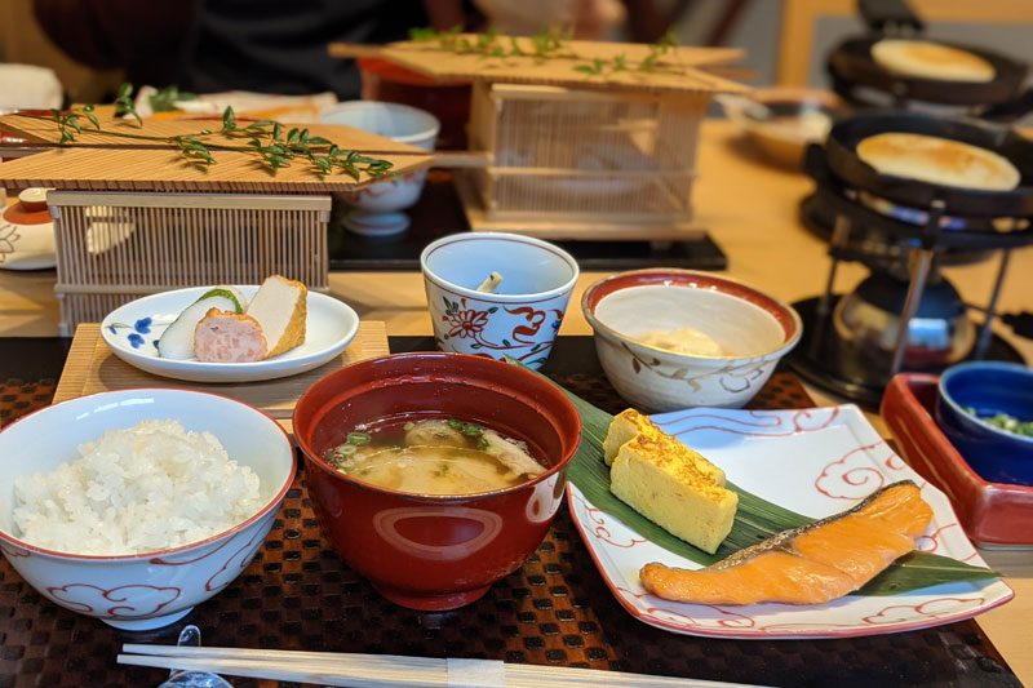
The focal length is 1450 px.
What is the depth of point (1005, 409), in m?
0.722
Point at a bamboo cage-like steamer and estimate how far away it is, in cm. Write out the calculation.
Pixel: (579, 136)
Edges: (331, 50), (695, 155)
Size in the image = sqrt((695 - 331)**2 + (155 - 50)**2) = 379 px
Real size ~ 22.8 cm
Distance from the camera = focal length * real size / size in the image = 1450 * 22.8 / 379 = 87.2 cm
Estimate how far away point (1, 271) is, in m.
0.766
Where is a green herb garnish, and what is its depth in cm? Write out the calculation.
Pixel: (203, 149)
Edges: (14, 112), (391, 164)
Size in the image = sqrt((391 - 14)**2 + (164 - 112)**2) = 381 px
Real size ~ 18.4 cm
Distance from the camera = focal length * real size / size in the image = 1450 * 18.4 / 381 = 70.0 cm
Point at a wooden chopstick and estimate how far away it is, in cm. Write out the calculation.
Pixel: (381, 670)
Edges: (118, 660), (727, 686)
Size in the image = sqrt((727 - 118)**2 + (686 - 660)**2) = 610 px
Real size ~ 21.9 cm
Distance from the camera = focal length * real size / size in the image = 1450 * 21.9 / 610 = 52.1 cm
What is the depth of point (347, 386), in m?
0.582
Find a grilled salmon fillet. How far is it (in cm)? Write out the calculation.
Pixel: (807, 555)
Edges: (650, 591), (931, 519)
Size in the image = sqrt((931 - 650)**2 + (591 - 519)**2) = 290 px
Real size ~ 11.5 cm
Distance from the camera = focal length * real size / size in the image = 1450 * 11.5 / 290 = 57.5 cm
